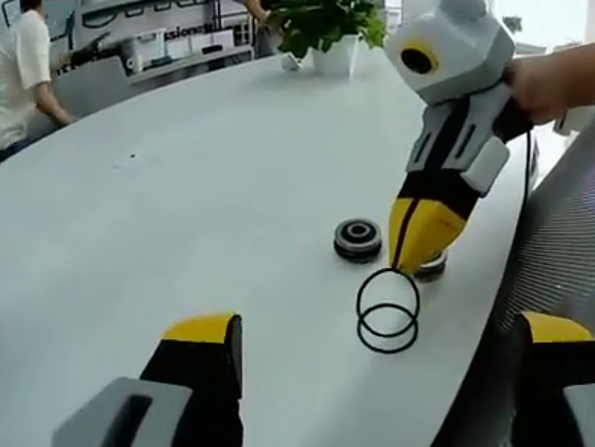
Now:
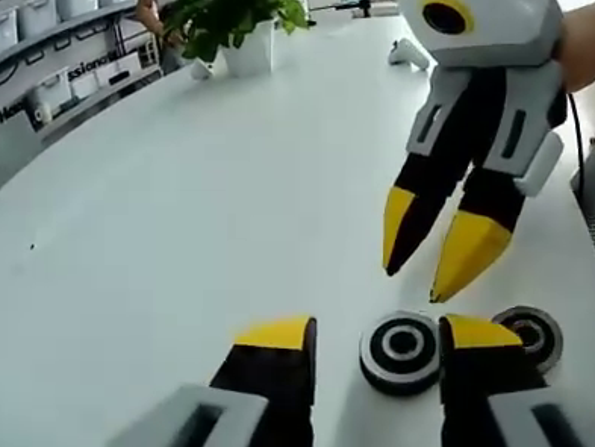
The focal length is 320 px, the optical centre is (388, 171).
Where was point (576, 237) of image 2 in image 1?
[505, 225]
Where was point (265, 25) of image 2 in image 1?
[350, 38]
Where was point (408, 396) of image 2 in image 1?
[352, 264]
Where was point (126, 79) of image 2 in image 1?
[218, 52]
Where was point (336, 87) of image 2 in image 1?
[394, 100]
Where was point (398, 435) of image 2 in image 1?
[338, 280]
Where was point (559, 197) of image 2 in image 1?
[509, 205]
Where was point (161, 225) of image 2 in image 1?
[244, 161]
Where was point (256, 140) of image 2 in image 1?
[323, 125]
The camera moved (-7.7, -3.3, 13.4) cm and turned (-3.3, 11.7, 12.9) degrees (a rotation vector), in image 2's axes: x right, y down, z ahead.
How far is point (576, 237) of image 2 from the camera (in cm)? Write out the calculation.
Same point in image 1: (505, 225)
Lens distortion: too large to triangulate
Estimated depth ≈ 20.8 cm
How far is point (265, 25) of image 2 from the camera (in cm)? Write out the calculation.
Same point in image 1: (350, 38)
Lens distortion: too large to triangulate
Estimated depth ≈ 67.4 cm
